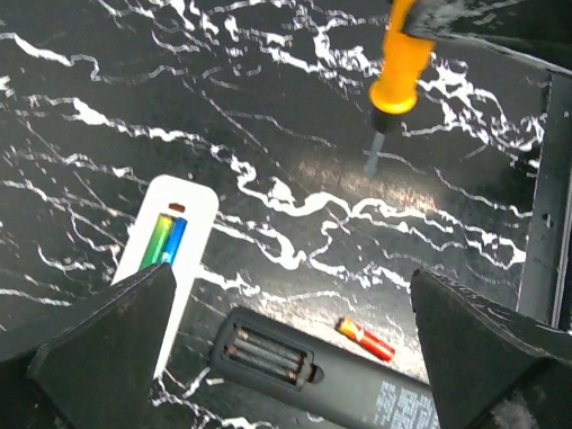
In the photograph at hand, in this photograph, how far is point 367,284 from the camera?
32.2 centimetres

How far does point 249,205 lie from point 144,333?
211mm

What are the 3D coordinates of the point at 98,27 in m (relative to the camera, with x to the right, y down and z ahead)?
(-0.151, -0.151, 0.356)

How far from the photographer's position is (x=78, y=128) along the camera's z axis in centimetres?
33.0

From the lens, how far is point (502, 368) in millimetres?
83

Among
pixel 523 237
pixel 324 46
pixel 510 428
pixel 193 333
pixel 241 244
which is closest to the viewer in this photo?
pixel 510 428

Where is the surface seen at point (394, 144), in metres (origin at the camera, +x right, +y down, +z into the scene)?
(0.089, -0.057, 0.357)

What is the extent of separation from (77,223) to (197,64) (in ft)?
0.509

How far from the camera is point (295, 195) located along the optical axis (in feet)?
1.099

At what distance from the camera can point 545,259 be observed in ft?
1.163

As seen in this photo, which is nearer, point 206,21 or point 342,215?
point 342,215

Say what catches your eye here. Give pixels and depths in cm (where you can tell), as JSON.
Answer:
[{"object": "orange screwdriver", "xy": [401, 61], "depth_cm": 16.2}, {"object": "remote control", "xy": [159, 256]}]

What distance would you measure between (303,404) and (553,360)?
236 millimetres

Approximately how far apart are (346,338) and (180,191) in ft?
0.512

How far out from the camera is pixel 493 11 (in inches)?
5.50

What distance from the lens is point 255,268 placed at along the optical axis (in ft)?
1.036

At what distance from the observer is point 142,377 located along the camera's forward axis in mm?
120

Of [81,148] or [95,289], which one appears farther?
[81,148]
